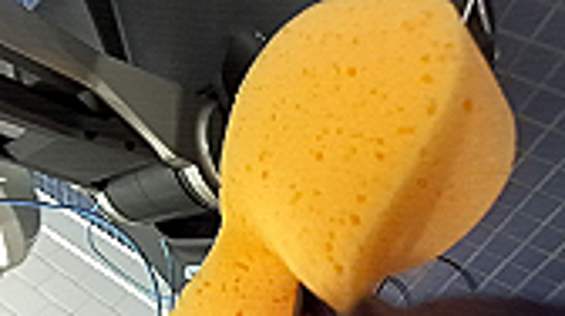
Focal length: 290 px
depth of the point at (x=58, y=253)
A. 218.4 centimeters
B. 101.5 centimeters
Answer:
B. 101.5 centimeters
depth of the point at (x=193, y=210)
A. 31.1 centimeters
B. 18.6 centimeters
Answer:
A. 31.1 centimeters
depth of the point at (x=203, y=79)
A. 38.1 centimeters
B. 20.8 centimeters
Answer:
A. 38.1 centimeters
depth of the point at (x=85, y=25)
A. 15.8 centimeters
B. 25.5 centimeters
C. 41.0 centimeters
Answer:
C. 41.0 centimeters
